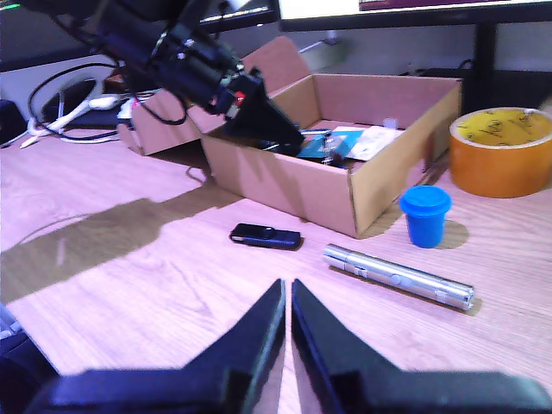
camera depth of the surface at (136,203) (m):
0.489
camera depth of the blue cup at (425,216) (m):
0.294
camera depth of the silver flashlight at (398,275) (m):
0.281
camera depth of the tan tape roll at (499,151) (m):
0.327
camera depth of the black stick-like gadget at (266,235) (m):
0.360
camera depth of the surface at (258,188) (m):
0.411
